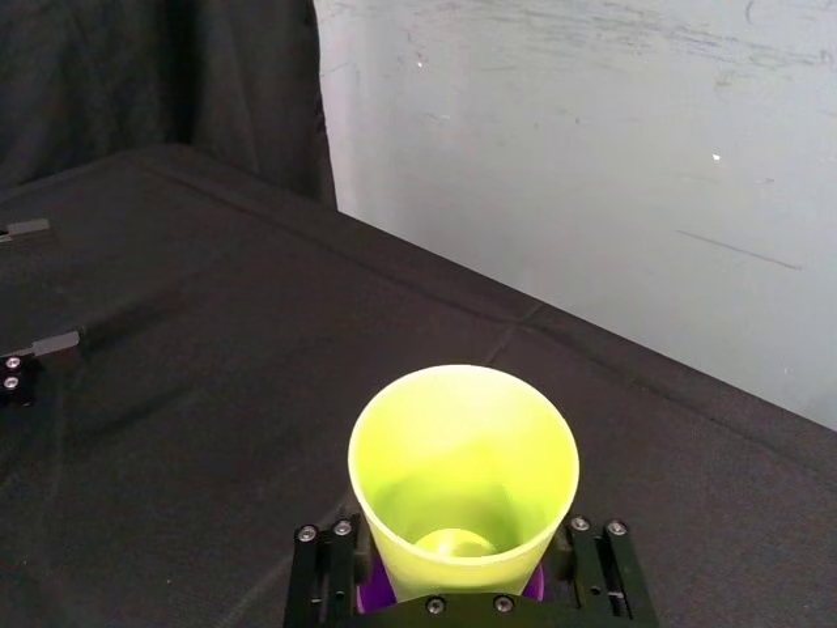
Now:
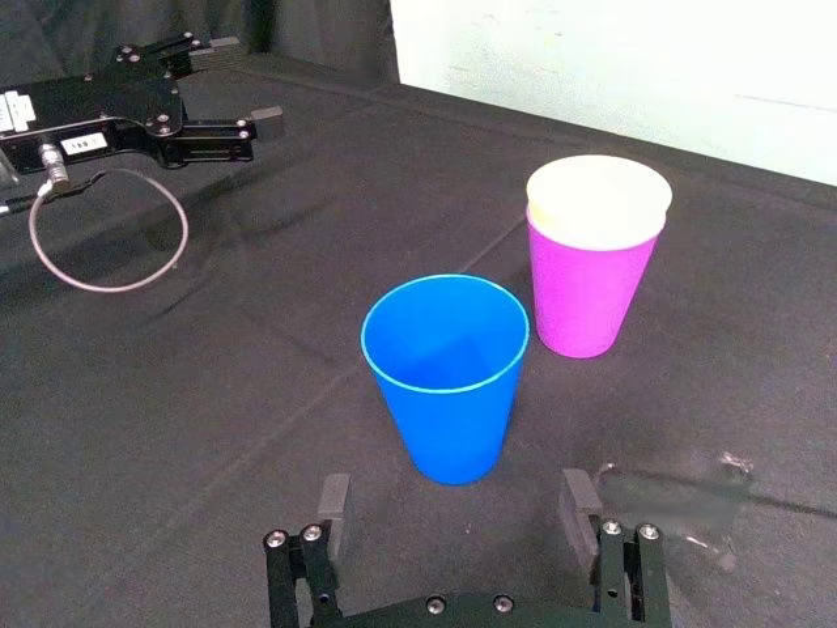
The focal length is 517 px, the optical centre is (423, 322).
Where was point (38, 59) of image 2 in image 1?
out of view
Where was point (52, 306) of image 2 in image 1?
out of view
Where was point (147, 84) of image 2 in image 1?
out of view
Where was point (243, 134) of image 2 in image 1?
[11, 381]
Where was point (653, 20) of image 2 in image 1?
[597, 147]
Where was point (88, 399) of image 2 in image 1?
out of view
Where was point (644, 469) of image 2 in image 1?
out of view
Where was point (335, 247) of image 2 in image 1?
[176, 469]
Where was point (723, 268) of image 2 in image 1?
[650, 547]
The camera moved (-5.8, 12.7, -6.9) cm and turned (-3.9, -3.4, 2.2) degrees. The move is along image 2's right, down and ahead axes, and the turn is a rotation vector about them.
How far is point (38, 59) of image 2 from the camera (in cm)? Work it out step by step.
Match in image 1: out of view, so can't triangulate
Depth ≈ 60.8 cm
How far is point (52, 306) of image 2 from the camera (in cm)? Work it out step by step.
Match in image 1: out of view, so can't triangulate
Depth ≈ 36.3 cm
